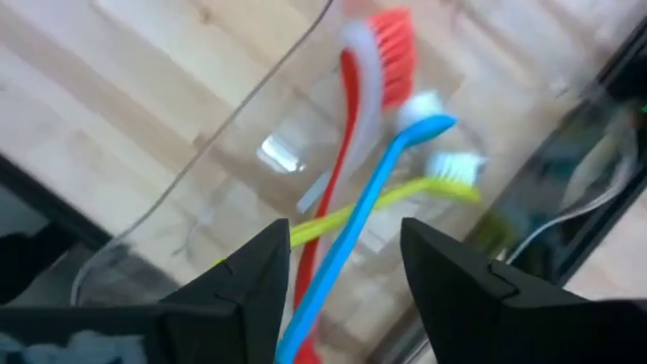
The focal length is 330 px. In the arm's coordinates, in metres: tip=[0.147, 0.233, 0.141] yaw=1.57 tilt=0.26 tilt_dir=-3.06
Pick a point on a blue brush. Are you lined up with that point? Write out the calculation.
Blue brush: pixel (423, 130)
Going straight down, the gripper lands at: (340, 184)
Gap right in the image ≈ 0.055 m
Gap up in the image ≈ 0.040 m
Image right, in the arm's axes = (cos(yaw), sin(yaw)) = (cos(1.57), sin(1.57)) = (0.001, 1.000)
Image up, in the arm's axes = (-sin(yaw), cos(yaw)) = (-1.000, 0.001)
Move = gap right × image right + gap up × image up = 0.055 × (0.001, 1.000) + 0.040 × (-1.000, 0.001) = (-0.040, 0.055) m
Goal = tip + move = (0.147, 0.233) + (-0.040, 0.055) = (0.107, 0.288) m
Length of the move = √((-0.040)² + 0.055²) = 0.068 m
Lined up (within 0.02 m)? 0.068 ≥ 0.02, so no
